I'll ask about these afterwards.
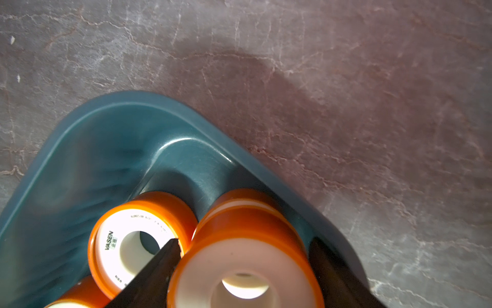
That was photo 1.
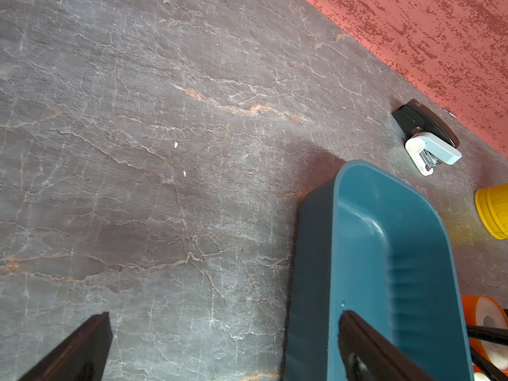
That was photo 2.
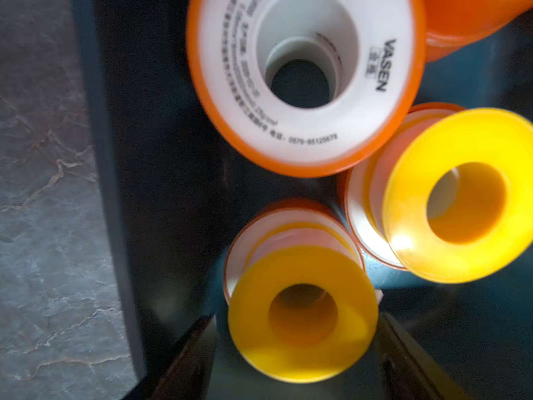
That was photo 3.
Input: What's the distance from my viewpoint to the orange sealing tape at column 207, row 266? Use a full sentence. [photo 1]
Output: Measured from the camera, the orange sealing tape at column 207, row 266 is 0.073 m away.
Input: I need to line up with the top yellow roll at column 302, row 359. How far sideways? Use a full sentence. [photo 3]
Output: With respect to the gripper tips, the lateral displacement of the top yellow roll at column 302, row 359 is 0.003 m right.
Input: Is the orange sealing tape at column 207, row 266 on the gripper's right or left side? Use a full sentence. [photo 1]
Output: To reach the orange sealing tape at column 207, row 266, the hand has to go left.
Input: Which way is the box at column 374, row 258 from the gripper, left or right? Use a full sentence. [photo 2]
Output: Relative to my fingers, the box at column 374, row 258 is on my right.
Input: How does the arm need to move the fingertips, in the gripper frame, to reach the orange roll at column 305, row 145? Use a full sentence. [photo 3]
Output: To touch the orange roll at column 305, row 145, the robot must shift its gripper 0.003 m right, 0.070 m up and 0.008 m forward.
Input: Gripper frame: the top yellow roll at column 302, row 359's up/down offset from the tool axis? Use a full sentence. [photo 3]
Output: Aligning the fingers with the top yellow roll at column 302, row 359, as seen in the wrist camera, takes a vertical move of 0.008 m down.
